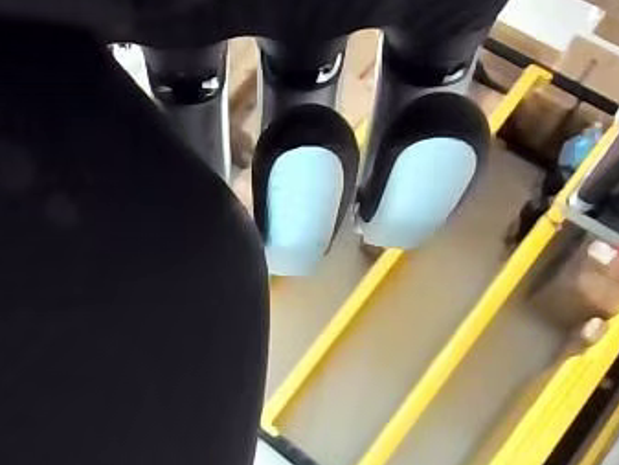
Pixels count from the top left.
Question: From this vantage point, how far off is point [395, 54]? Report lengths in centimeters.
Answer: 10.1 centimeters.

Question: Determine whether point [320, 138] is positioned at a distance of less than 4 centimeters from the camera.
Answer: No.

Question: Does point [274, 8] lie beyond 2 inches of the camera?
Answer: Yes.

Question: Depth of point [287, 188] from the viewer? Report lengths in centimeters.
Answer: 10.2 centimeters.

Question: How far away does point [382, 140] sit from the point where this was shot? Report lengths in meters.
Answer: 0.106 meters.

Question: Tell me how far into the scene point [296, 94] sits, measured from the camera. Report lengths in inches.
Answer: 4.4 inches.

